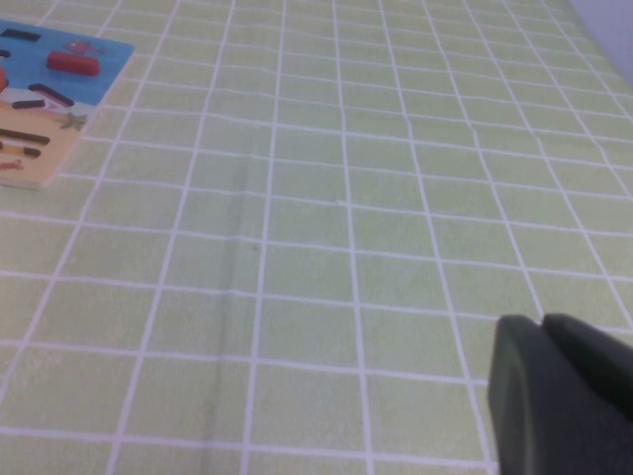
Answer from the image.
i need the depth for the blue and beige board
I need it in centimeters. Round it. 37 centimeters
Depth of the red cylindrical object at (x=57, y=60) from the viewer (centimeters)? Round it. 41 centimeters
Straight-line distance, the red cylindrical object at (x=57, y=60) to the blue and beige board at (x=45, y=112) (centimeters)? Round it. 6 centimeters
